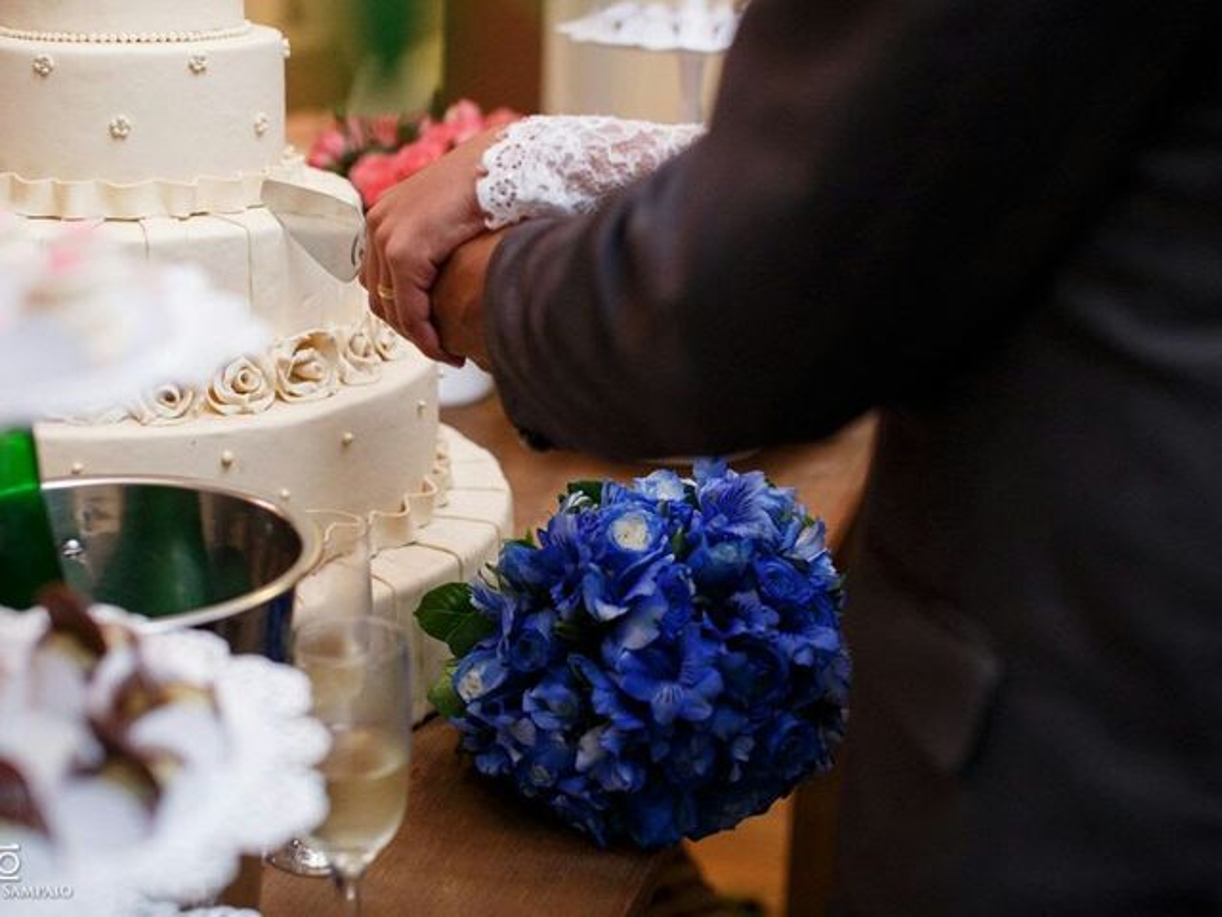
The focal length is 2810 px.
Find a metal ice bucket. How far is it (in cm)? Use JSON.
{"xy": [226, 543], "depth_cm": 141.9}
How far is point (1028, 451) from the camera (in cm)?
124.8
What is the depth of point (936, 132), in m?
1.167
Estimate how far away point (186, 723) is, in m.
1.178
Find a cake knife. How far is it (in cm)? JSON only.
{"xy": [319, 226], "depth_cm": 177.2}
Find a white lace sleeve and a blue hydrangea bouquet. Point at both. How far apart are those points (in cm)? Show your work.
White lace sleeve: pixel (571, 163), depth ≈ 149.2 cm
Blue hydrangea bouquet: pixel (650, 654), depth ≈ 160.2 cm
Offset in the image plane ≈ 27.1 cm
Depth offset = 160.2 - 149.2 = 11.0 cm
Total distance = √(offset in the image plane² + depth offset²) = √(27.1² + 11.0²) = 29.2 cm
